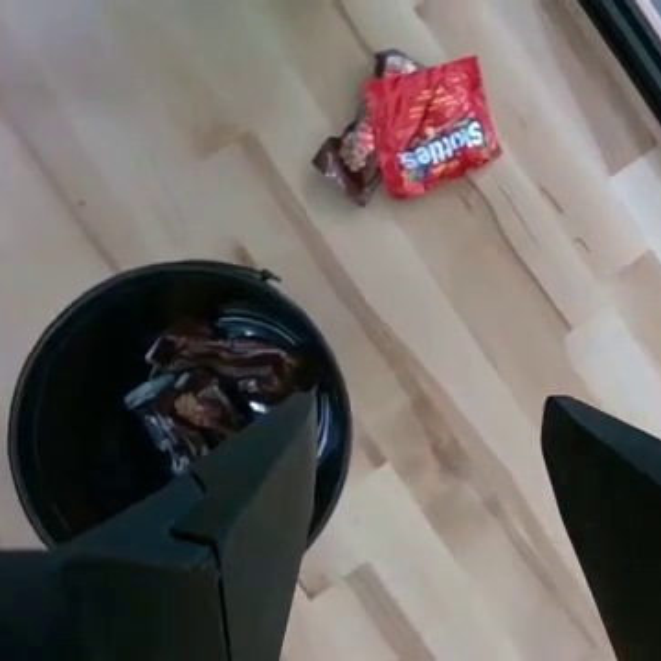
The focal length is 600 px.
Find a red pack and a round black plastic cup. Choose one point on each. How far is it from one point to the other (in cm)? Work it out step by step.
Red pack: pixel (437, 140), depth: about 36.9 cm
Round black plastic cup: pixel (87, 459), depth: about 30.4 cm
Difference across the image: about 26.0 cm
Depth difference = 36.9 - 30.4 = 6.5 cm
Distance = sqrt(difference across the image^2 + depth difference^2) = sqrt(26.0^2 + 6.5^2) = 26.8 cm
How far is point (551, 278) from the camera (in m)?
0.39
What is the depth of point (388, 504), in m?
0.37
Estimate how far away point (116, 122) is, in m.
0.37
